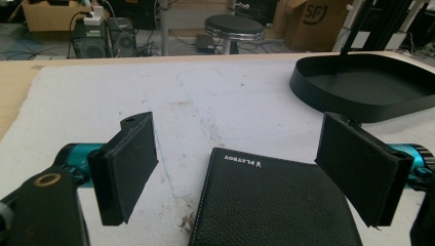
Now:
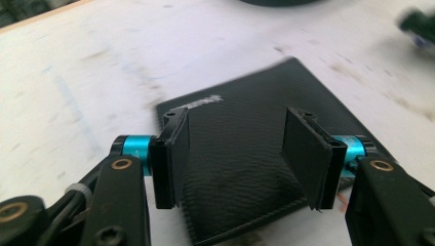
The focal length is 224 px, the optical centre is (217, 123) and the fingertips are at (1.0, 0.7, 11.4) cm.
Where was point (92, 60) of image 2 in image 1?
[178, 106]
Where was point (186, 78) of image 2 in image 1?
[246, 146]
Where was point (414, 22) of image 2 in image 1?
out of view
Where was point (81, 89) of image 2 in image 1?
[165, 126]
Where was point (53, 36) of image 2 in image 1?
[152, 78]
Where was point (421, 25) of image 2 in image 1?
out of view
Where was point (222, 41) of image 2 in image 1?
[280, 127]
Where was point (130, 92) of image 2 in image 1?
[201, 142]
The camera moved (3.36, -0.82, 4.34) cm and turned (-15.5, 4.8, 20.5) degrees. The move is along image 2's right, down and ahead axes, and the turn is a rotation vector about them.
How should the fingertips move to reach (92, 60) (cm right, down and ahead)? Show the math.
Match in image 1: (178, 106)
Lens distortion: small
Corrected for the turn = (178, 106) rotated by (15.5, -4.8, -20.5) degrees = (141, 62)
Disparity in x = 141 - 92 = 49 px
Pixels from centre = 141 - 217 = -76 px
Depth = (focal length * move right - pixels from centre * move ahead) / disparity = (224 * 3.36 - (-76) * 4.34) / 49 = (752.64 - (-329.84)) / 49 = 1082.48 / 49 = 22.1 cm
Right of the camera = (x - centre x) * depth / focal length = (92 - 217) * 22.1 / 224 = -12.3 cm
Down from the camera = (y - centre y) * depth / focal length = (60 - 123) * 22.1 / 224 = -6.2 cm
Offset = (right, down, depth) - fingertips = (-12.3, -6.2, 22.1) - (1.0, 0.7, 11.4) = (-13.3, -6.9, 10.7) cm
Would closing now pinch that exact spot? no
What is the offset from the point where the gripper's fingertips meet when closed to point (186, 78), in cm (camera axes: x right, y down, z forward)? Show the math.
Match in image 1: (246, 146)
Lens distortion: small
Corrected for the turn = (246, 146) rotated by (15.5, -4.8, -20.5) degrees = (223, 78)
Disparity in x = 223 - 186 = 37 px
Pixels from centre = 223 - 217 = 6 px
Depth = (focal length * move right - pixels from centre * move ahead) / disparity = (224 * 3.36 - 6 * 4.34) / 37 = (752.64 - 26.04) / 37 = 726.6 / 37 = 19.6 cm
Right of the camera = (x - centre x) * depth / focal length = (186 - 217) * 19.6 / 224 = -2.7 cm
Down from the camera = (y - centre y) * depth / focal length = (78 - 123) * 19.6 / 224 = -3.9 cm
Offset = (right, down, depth) - fingertips = (-2.7, -3.9, 19.6) - (1.0, 0.7, 11.4) = (-3.7, -4.6, 8.2) cm
Would closing now pinch that exact spot? no
